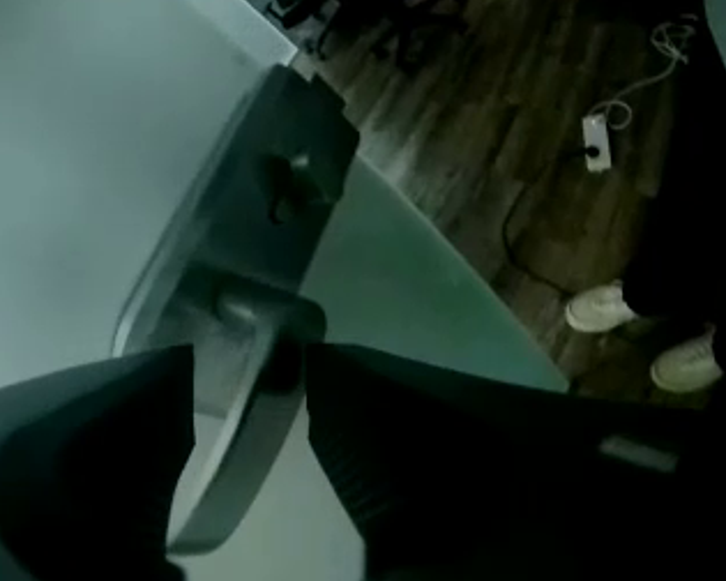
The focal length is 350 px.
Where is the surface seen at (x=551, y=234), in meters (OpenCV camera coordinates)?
(0.590, -0.145, 1.082)

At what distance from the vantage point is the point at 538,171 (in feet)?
3.81

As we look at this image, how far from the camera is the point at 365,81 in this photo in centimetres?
196.9

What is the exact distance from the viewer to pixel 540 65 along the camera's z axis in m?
1.24

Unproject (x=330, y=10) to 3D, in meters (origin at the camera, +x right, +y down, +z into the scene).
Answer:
(-0.125, -2.236, 2.232)

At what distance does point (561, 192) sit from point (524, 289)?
333mm

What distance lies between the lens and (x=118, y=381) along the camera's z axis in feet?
0.20

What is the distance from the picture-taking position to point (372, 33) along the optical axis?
2.11 metres

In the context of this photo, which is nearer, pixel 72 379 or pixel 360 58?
pixel 72 379

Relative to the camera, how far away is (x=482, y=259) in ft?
3.94

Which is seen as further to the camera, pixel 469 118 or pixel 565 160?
pixel 469 118

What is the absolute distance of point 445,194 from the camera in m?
1.36

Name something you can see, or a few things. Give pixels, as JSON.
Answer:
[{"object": "handle", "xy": [233, 450]}]

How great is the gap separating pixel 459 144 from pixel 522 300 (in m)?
0.70

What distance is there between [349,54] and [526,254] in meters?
2.04

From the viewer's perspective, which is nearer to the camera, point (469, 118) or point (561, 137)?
point (561, 137)

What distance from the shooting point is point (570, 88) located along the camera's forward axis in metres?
1.14

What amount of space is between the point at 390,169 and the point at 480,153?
43.4cm
